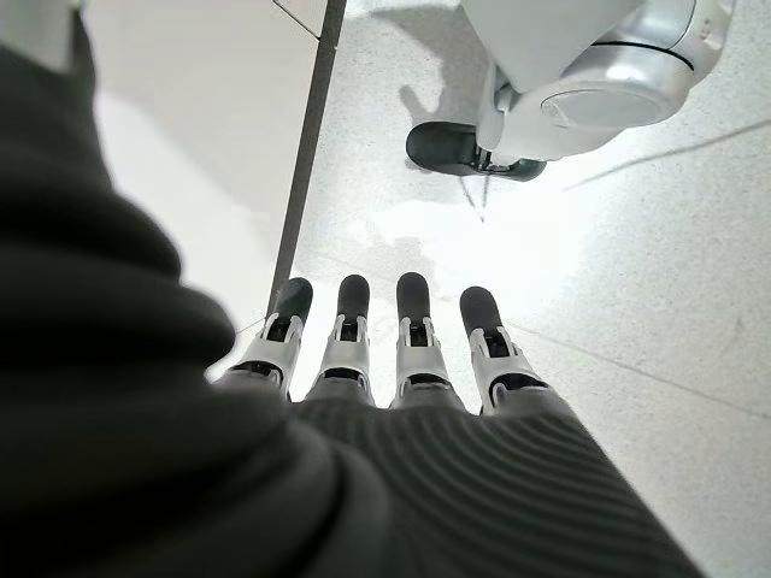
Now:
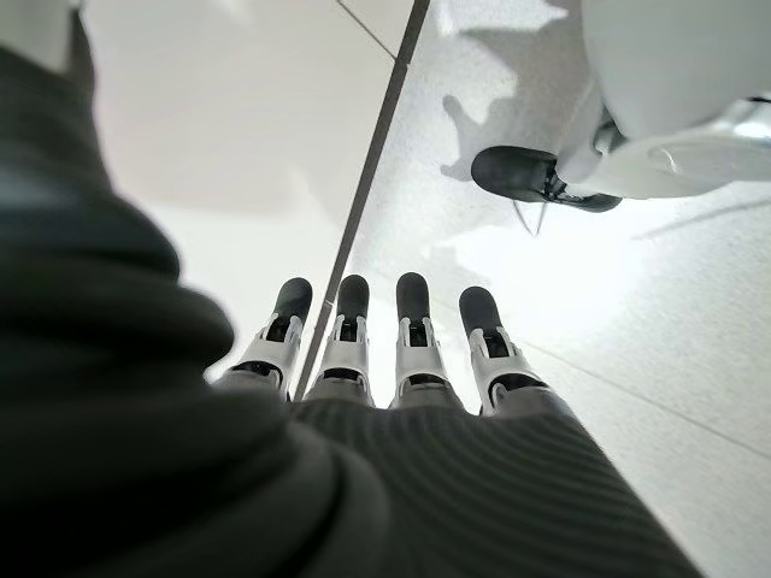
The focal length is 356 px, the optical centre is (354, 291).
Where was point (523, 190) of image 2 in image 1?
[454, 164]
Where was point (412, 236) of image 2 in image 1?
[357, 218]
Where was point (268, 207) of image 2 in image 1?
[200, 195]
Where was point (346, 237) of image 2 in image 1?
[289, 225]
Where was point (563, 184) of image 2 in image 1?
[487, 154]
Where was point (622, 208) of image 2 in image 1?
[547, 174]
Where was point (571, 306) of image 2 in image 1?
[508, 271]
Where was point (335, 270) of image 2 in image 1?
[281, 259]
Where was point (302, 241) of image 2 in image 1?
[244, 229]
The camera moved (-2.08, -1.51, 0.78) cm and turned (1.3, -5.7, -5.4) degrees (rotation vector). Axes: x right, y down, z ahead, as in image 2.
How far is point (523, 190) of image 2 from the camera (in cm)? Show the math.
In image 1: (454, 164)
Lens distortion: small
With the camera's turn undone = (454, 164) rotated by (-1.3, 5.7, 5.4) degrees = (504, 181)
Shift in x = 504 − 523 = -19 px
Pixels from centre = 504 − 354 = 150 px
Depth = (focal length × move right − pixels from centre × move ahead) ÷ shift = (356 × (-2.08) − 150 × 0.78) ÷ (-19) = (-740.48 − 117) ÷ (-19) = -857.48 ÷ (-19) = 45.1 cm
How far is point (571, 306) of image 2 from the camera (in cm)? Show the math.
In image 1: (508, 271)
Lens distortion: small
With the camera's turn undone = (508, 271) rotated by (-1.3, 5.7, 5.4) degrees = (553, 295)
Shift in x = 553 − 571 = -18 px
Pixels from centre = 553 − 354 = 199 px
Depth = (focal length × move right − pixels from centre × move ahead) ÷ shift = (356 × (-2.08) − 199 × 0.78) ÷ (-18) = (-740.48 − 155.22) ÷ (-18) = -895.7 ÷ (-18) = 49.8 cm
